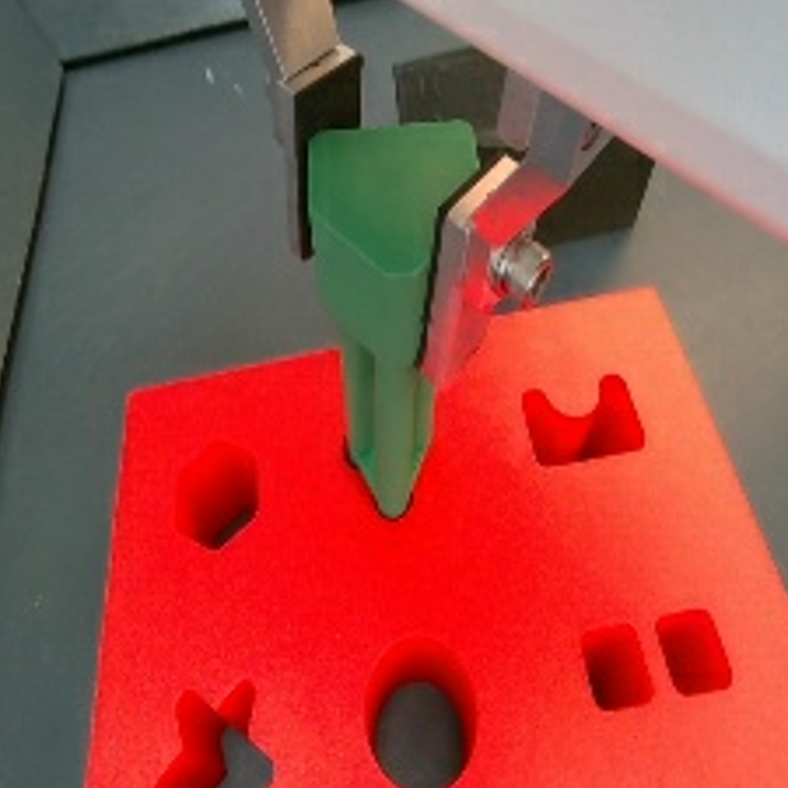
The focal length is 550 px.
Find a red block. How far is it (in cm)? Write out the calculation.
Pixel: (558, 576)
Endpoints: (113, 563), (772, 563)
Span in the image = 772 - 113 = 659 px
Real span ≈ 22.8 cm
Distance from the camera = focal length · real span / span in the image = 550 · 22.8 / 659 = 19.0 cm
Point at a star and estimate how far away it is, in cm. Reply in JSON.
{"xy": [218, 758], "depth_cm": 20.6}
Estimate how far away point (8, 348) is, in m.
0.319
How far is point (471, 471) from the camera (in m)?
0.204
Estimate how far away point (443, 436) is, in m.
0.211
